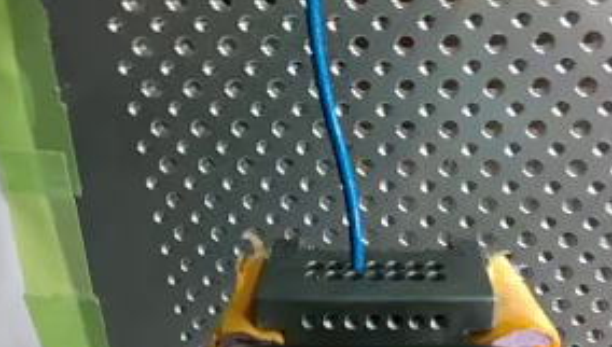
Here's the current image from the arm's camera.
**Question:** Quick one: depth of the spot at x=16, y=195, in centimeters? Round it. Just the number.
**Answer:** 36

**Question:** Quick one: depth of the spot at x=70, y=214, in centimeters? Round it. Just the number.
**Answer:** 36

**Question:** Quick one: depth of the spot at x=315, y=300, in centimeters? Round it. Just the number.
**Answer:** 11

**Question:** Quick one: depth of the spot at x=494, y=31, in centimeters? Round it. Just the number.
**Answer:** 28

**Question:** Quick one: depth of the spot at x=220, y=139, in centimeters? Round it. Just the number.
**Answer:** 32

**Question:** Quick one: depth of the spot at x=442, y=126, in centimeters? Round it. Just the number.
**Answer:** 30

